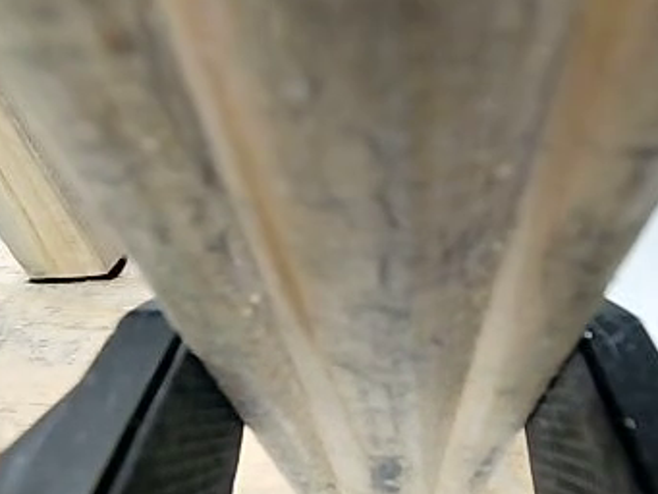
What depth does the camera see the point at (27, 178) at? I need it in mm. A rough figure will do. Digits only.
207
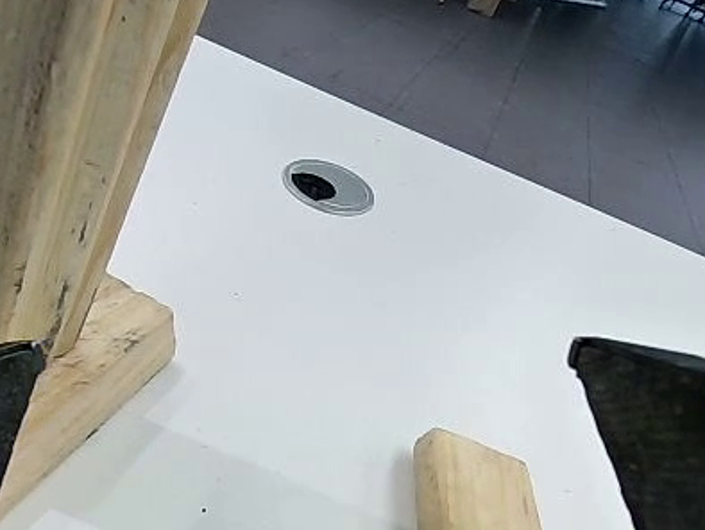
What depth does the camera see the point at (152, 396) at? I need it in mm. A rough figure will do. Digits only.
185
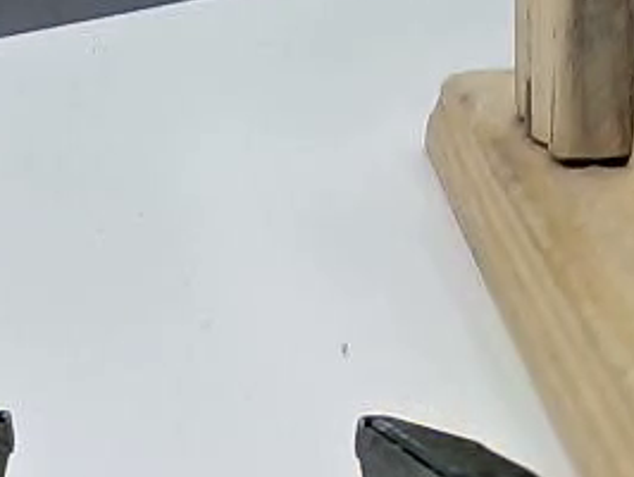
What depth does the camera see the point at (17, 211) at? I need it in mm. A rough figure will do. Digits only.
237
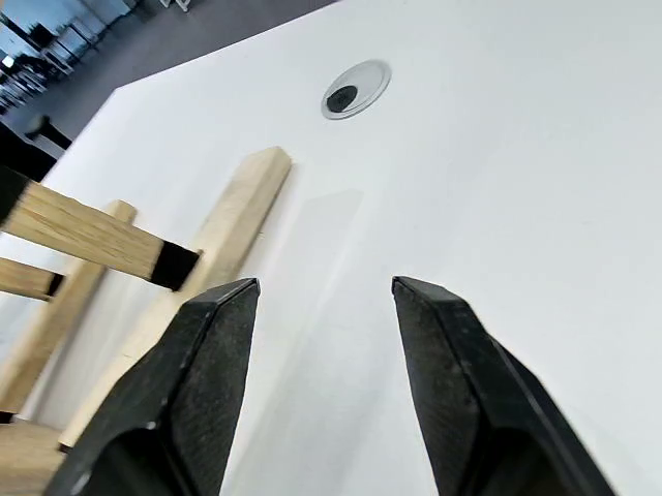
What depth does the camera see the leg located at (222, 242) at? I need it in mm. A rough figure will do. Digits only.
226
